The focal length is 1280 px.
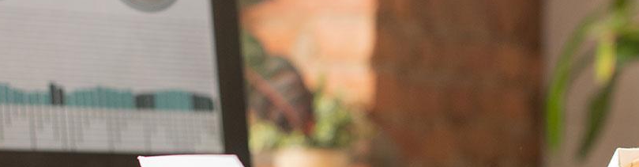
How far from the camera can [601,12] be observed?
2.71m

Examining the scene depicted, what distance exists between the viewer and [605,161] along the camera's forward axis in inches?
110

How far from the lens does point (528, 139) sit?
289 cm

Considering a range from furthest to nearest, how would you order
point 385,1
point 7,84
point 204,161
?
point 385,1, point 7,84, point 204,161

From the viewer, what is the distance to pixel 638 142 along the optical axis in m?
2.71

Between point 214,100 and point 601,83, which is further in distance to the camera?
point 601,83

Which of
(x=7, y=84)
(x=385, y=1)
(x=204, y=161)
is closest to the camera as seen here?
(x=204, y=161)

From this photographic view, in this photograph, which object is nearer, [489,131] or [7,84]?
[7,84]

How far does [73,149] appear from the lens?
3.79 feet

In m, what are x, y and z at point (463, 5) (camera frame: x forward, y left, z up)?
(2.71, -0.30, 0.17)

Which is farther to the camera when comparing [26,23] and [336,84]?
[336,84]

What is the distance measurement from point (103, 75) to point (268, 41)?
1415mm

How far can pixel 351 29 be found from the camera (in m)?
2.48

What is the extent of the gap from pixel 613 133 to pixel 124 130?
5.81 ft

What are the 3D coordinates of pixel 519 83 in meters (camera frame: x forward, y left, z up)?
(2.86, -0.45, 0.00)

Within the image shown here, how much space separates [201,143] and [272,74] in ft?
3.62

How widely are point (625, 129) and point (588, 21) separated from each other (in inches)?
13.2

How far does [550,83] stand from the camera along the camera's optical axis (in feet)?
9.40

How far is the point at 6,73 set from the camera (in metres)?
1.12

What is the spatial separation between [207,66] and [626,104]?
66.8 inches

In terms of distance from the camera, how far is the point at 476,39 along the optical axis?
9.03ft

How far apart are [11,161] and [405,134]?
1500 mm

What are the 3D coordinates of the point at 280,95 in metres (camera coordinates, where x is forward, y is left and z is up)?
(2.34, 0.07, -0.02)
